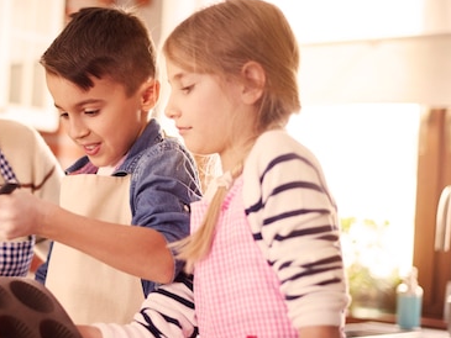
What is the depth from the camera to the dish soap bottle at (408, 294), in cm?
292.2
